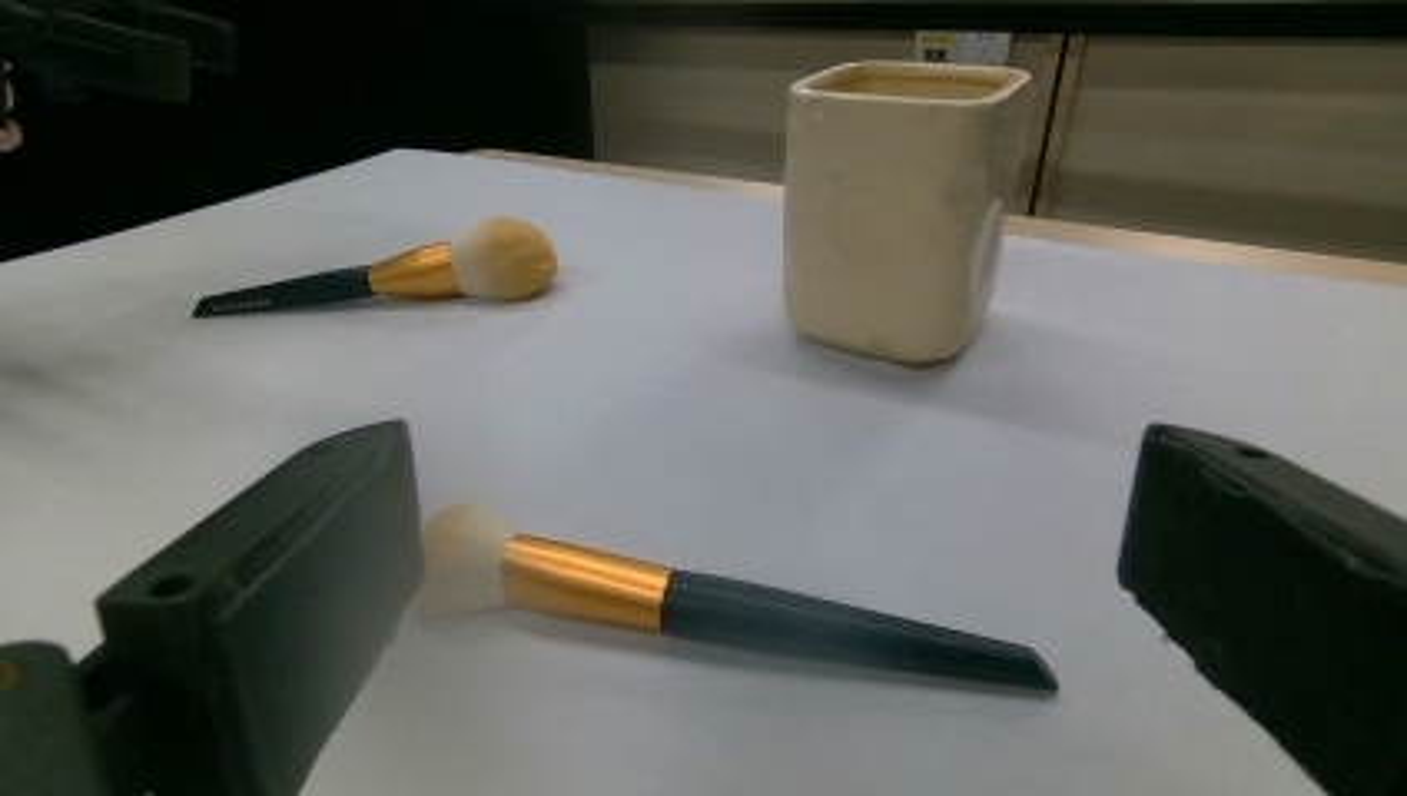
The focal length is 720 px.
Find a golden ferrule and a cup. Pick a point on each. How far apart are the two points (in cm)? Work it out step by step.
Golden ferrule: pixel (572, 582), depth ≈ 19.4 cm
Cup: pixel (907, 131), depth ≈ 25.5 cm
Offset in the image plane ≈ 18.0 cm
Depth offset = 25.5 - 19.4 = 6.1 cm
Total distance = √(offset in the image plane² + depth offset²) = √(18.0² + 6.1²) = 19.0 cm
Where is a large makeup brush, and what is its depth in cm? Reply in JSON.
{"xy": [496, 565], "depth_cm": 19.8}
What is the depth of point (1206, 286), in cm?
36.2
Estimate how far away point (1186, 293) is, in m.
0.358
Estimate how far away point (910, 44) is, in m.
1.368
